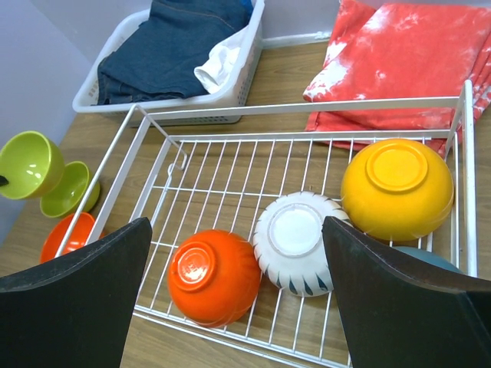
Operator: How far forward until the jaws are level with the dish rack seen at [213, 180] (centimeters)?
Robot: about 23.9 cm
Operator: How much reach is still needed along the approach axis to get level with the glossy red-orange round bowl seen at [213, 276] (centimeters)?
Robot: about 4.4 cm
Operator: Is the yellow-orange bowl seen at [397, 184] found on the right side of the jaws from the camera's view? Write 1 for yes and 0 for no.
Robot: 1
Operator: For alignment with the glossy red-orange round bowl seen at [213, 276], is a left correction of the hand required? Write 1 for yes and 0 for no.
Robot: 1
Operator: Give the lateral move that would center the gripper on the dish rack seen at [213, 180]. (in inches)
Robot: left by 1.8 in
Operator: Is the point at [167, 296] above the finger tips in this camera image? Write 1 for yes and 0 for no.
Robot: 0
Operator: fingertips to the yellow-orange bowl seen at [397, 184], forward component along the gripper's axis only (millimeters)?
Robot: about 95 mm
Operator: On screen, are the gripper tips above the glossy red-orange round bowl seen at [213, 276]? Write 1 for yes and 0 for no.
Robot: 1
